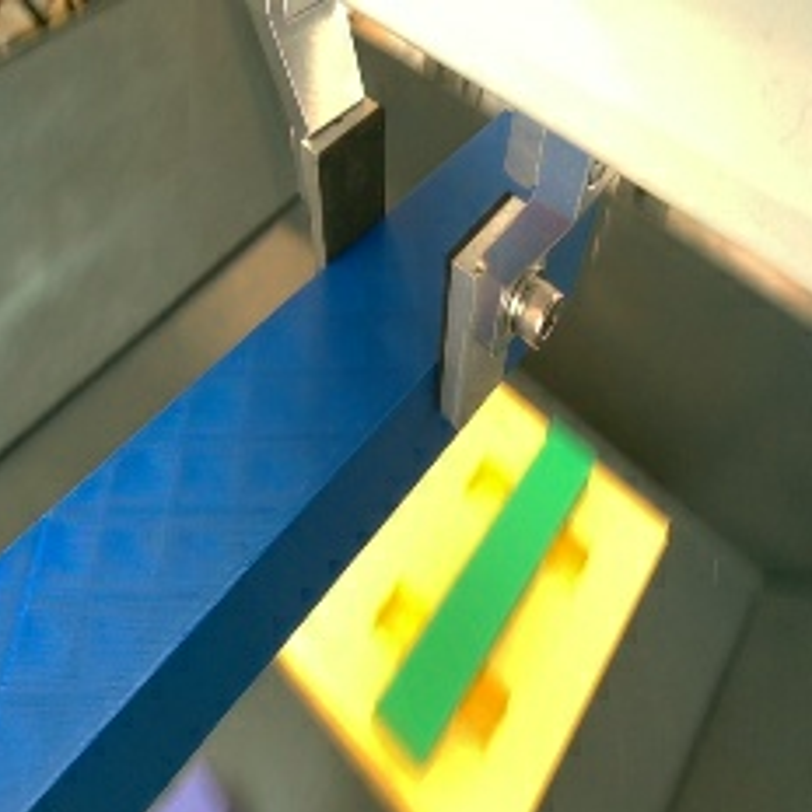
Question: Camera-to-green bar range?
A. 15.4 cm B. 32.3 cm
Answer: B.

